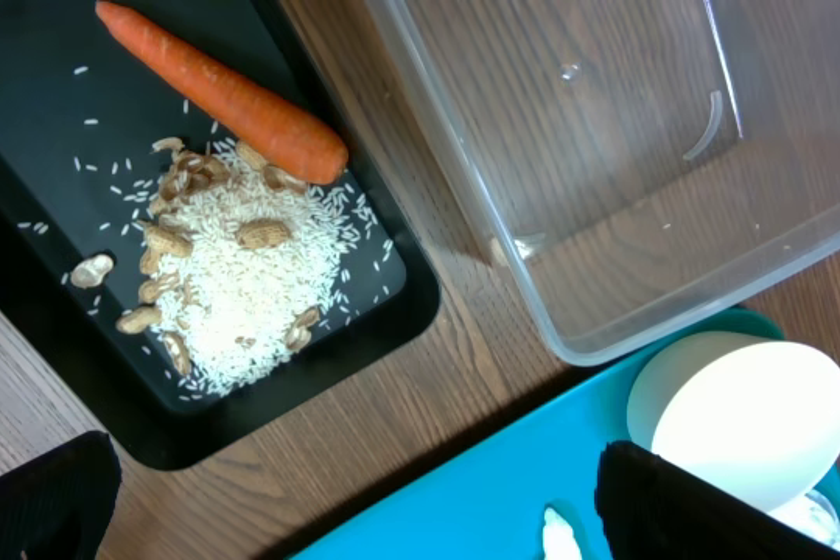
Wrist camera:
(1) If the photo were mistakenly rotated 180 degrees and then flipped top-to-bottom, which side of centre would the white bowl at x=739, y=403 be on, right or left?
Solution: Left
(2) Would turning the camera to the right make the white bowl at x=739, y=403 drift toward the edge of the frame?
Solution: No
